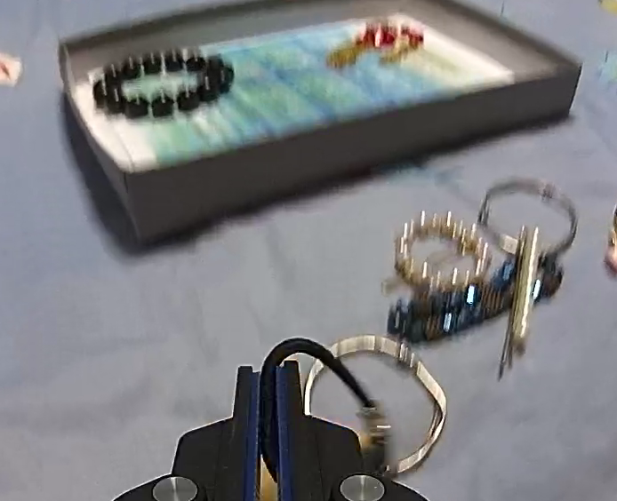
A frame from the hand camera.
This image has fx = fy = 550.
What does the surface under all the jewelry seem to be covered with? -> Blue-grey cloth
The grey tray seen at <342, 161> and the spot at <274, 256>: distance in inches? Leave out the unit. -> 2.4
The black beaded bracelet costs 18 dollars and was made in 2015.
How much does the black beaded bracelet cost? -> 18 dollars
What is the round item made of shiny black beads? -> A bracelet
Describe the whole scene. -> Several bracelets and other pieces of jewelry lie on a blue-grey cloth, seen from just behind a black gripper. A shallow grey box at the back holds a black beaded bracelet and a red and gold piece. The picture is somewhat blurry.
